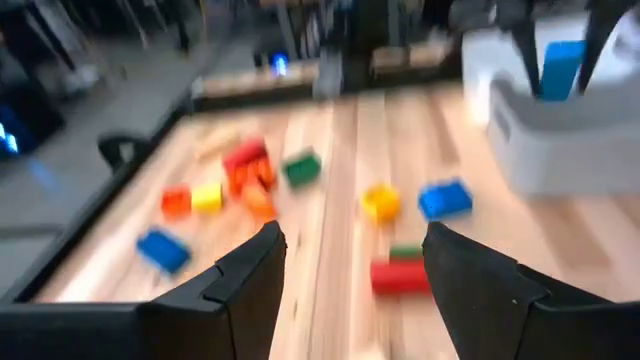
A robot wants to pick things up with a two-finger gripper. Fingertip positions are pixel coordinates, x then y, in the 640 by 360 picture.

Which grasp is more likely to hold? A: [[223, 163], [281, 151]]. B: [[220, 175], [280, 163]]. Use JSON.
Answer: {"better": "B", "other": "off_balance"}

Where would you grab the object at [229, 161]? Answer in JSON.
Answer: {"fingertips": [[224, 184], [279, 166]]}

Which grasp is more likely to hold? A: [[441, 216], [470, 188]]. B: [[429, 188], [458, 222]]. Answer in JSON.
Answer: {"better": "B", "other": "finger_hits_object"}

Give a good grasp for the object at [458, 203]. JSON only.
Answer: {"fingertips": [[440, 179], [469, 228]]}

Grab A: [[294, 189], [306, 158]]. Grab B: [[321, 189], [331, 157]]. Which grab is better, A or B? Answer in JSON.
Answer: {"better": "A", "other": "slips"}

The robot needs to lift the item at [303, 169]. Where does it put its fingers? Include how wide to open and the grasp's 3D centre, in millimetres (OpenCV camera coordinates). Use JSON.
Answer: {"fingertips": [[280, 186], [326, 163]], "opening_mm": 71, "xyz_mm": [-25, -11, 435]}

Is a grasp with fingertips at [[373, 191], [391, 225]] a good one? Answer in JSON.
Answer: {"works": true}

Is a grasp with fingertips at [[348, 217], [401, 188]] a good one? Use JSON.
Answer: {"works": true}

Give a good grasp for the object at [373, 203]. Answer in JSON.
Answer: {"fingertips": [[354, 210], [409, 204]]}

